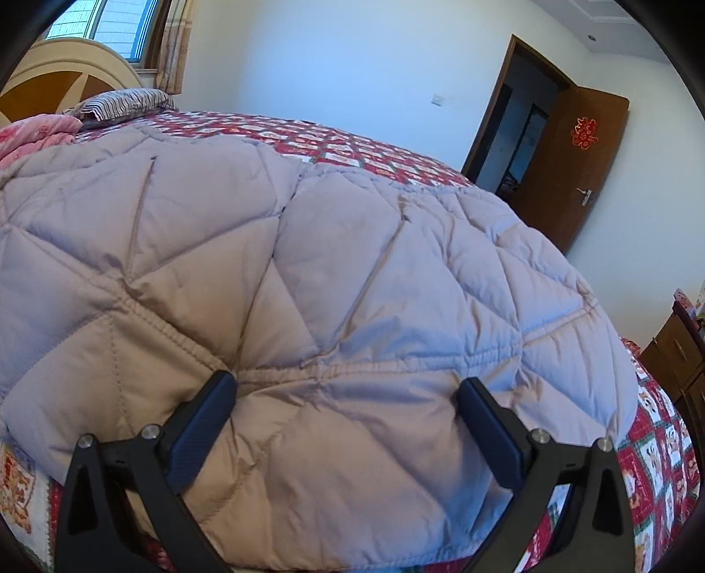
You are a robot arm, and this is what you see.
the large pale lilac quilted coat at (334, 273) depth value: 0.122 m
